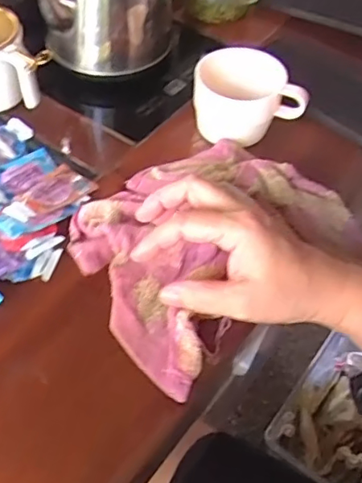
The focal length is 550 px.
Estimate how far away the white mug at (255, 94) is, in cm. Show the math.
Opposite edges: (192, 96), (309, 96)
Physical size ≈ 11.1 cm
Size in pixels = 309 - 192 = 117 px
Depth = focal length × physical size / size in pixels = 550 × 11.1 / 117 = 52.2 cm
